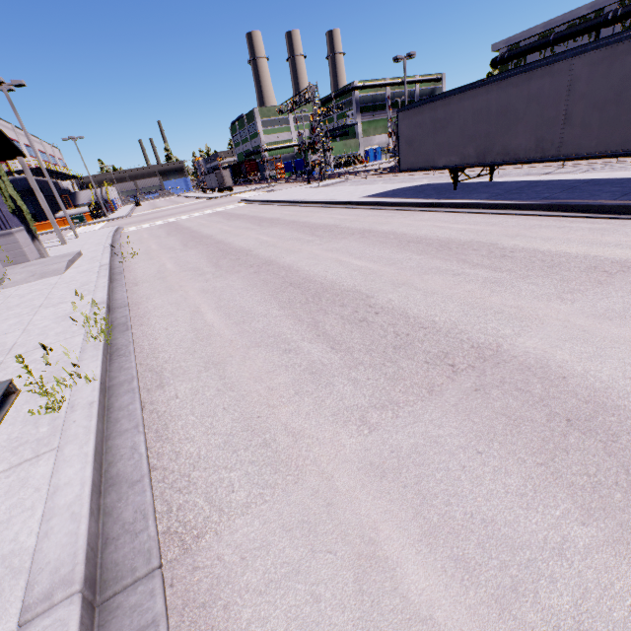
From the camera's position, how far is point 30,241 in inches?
607

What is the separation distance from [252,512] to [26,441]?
2.78 metres

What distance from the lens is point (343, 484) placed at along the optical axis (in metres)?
2.63

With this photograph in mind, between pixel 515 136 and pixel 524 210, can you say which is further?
pixel 515 136

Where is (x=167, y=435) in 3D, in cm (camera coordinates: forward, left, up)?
(352, 165, -133)

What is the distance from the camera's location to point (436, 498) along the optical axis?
2.40 m

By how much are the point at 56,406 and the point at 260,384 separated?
2.52 metres

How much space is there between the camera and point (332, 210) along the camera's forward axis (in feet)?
53.9

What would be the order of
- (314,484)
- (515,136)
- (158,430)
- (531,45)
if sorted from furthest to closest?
(531,45) → (515,136) → (158,430) → (314,484)

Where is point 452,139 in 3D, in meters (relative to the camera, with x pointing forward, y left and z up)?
(12.93, -5.60, 7.21)

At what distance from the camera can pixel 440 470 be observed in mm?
2598

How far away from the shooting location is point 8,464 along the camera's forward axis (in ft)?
10.3

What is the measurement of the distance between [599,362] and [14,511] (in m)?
5.74

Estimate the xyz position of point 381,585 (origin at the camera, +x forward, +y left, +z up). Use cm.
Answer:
(198, -41, -170)

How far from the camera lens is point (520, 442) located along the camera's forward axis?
2709 millimetres

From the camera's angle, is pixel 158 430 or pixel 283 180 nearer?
pixel 158 430

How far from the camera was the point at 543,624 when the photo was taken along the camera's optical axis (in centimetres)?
171

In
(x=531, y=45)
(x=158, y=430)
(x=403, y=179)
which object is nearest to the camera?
(x=158, y=430)

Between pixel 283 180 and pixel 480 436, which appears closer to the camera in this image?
pixel 480 436

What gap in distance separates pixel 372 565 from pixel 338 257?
285 inches

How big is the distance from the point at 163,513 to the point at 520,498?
283cm

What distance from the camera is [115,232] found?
24.7 meters

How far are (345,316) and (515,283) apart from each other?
2969mm
